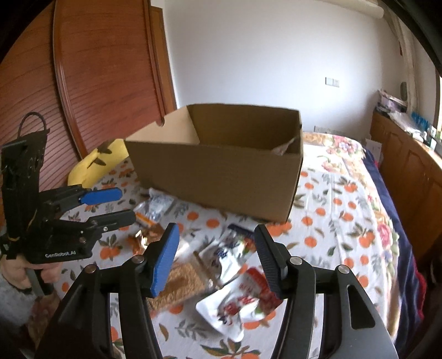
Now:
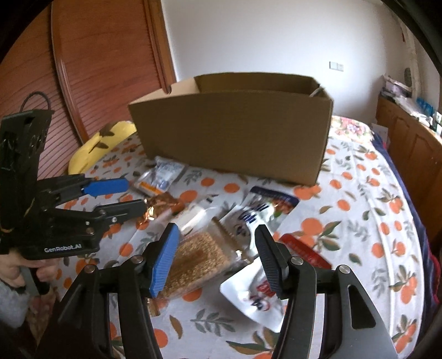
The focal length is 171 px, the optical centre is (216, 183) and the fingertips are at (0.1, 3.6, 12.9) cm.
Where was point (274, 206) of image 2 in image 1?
[244, 244]
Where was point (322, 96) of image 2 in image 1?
[294, 152]
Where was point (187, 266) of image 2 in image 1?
[172, 289]
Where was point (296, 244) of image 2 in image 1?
[258, 277]
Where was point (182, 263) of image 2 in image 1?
[169, 286]
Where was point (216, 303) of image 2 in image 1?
[193, 317]
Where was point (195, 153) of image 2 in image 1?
[183, 189]
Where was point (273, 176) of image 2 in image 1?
[249, 213]
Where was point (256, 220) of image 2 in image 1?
[227, 256]
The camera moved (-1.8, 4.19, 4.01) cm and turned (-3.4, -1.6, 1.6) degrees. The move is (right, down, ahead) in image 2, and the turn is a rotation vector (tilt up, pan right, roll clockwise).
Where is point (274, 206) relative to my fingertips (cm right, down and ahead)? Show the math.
Match in image 1: (244, 244)
Lens distortion: too large to triangulate
Depth ≈ 17.9 cm
Right of the camera ≈ 6.4 cm
Down from the camera ≈ 2.5 cm
Offset = (right, down, depth) - fingertips = (6.4, 2.5, 17.9) - (0.1, 3.6, 12.9) = (6.3, -1.1, 5.0) cm
Between the fingers? no
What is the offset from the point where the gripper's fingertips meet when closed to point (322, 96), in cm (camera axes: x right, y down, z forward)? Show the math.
Match in image 1: (294, 152)
Lens distortion: too large to triangulate
Depth ≈ 15.4 cm
Right of the camera ≈ 12.6 cm
Down from the camera ≈ -10.3 cm
Offset = (right, down, depth) - fingertips = (12.6, -10.3, 15.4) - (0.1, 3.6, 12.9) = (12.5, -13.9, 2.5) cm
Between the fingers? no
